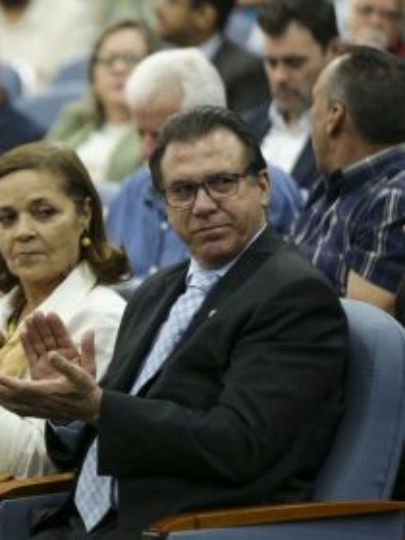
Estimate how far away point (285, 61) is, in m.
10.711
